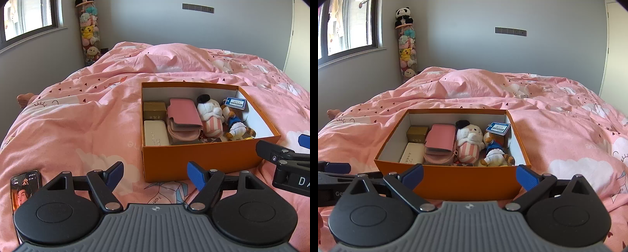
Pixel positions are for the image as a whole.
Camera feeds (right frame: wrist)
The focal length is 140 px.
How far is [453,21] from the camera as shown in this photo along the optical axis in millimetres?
1610

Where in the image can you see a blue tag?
(498, 128)

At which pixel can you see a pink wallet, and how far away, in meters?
[439, 138], 0.378 meters

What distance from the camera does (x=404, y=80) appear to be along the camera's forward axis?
1965 mm

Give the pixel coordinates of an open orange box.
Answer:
(465, 182)

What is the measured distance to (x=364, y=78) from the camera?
4.208 feet

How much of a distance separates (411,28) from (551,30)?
2.005 metres

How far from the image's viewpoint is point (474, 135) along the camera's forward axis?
36.5cm

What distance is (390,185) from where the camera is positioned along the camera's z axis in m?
0.071

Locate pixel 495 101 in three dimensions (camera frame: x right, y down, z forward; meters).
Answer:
(0.106, -0.122, 0.610)

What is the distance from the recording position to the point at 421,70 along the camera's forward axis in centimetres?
207.3

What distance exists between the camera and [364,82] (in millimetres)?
1294

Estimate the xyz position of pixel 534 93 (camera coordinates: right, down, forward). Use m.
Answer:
(0.390, -0.228, 0.809)

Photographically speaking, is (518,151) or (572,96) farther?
(572,96)

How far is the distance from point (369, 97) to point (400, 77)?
0.687 metres

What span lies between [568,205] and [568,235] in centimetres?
1.9

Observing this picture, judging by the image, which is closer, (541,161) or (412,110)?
(541,161)

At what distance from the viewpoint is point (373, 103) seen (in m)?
0.597

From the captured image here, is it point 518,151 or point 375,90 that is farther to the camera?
point 375,90

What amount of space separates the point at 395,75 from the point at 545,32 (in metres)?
2.259
